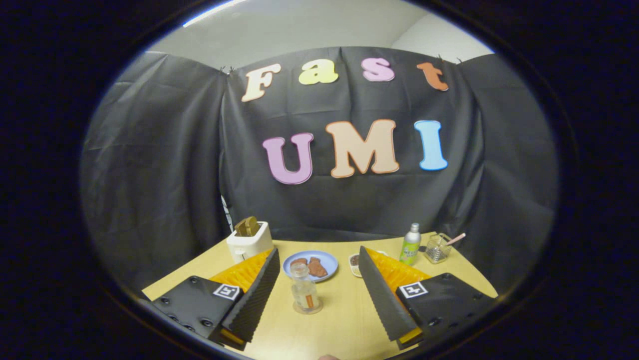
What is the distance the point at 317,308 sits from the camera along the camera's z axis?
0.321 meters

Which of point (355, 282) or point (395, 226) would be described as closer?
point (355, 282)

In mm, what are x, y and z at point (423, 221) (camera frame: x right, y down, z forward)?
(537, 212, 735)

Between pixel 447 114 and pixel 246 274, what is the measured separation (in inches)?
40.74

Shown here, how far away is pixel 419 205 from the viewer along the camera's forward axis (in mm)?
737

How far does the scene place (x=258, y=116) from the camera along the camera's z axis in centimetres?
84.5

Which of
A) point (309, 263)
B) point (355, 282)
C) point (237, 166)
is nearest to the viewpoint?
point (355, 282)

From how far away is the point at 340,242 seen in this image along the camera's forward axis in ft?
2.400

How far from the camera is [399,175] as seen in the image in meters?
0.740

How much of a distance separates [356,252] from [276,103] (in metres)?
0.975

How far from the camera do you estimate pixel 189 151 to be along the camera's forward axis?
693 millimetres

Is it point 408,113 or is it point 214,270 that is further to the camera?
point 408,113

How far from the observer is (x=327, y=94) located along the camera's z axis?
73.3cm

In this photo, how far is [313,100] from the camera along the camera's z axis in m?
0.755

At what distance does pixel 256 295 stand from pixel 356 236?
0.875 metres

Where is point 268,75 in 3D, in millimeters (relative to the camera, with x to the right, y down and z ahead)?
(-353, -825, 774)

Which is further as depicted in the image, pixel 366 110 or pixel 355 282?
pixel 366 110

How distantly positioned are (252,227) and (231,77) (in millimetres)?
1262

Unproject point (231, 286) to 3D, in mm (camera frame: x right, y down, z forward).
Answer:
(-52, 65, 64)

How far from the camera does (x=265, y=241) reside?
1.823 feet

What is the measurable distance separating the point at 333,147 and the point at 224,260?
0.805 meters

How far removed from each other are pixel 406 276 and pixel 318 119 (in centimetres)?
83.4

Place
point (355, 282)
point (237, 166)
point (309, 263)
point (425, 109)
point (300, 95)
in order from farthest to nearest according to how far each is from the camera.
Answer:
point (237, 166), point (300, 95), point (425, 109), point (309, 263), point (355, 282)
